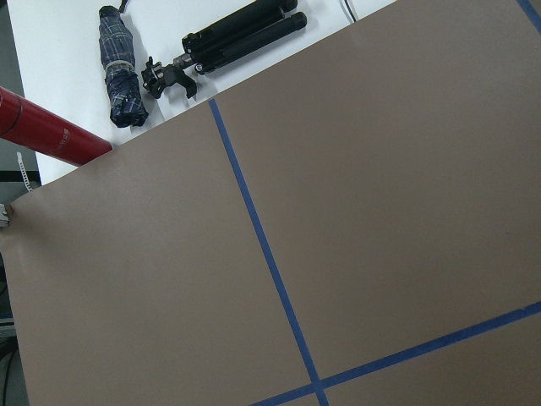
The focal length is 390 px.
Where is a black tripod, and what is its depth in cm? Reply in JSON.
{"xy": [258, 24], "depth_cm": 63.6}
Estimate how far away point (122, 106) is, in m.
0.665
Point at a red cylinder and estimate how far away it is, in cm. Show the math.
Position in the image: (29, 126)
Edges: (38, 152), (56, 116)
Span in the image = √((56 - 38)² + (152 - 116)²) = 40 px
Physical span ≈ 5.9 cm
Distance = focal length · physical span / span in the image = 390 · 5.9 / 40 = 57.5 cm
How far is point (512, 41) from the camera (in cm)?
46.1
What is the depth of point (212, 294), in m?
0.508
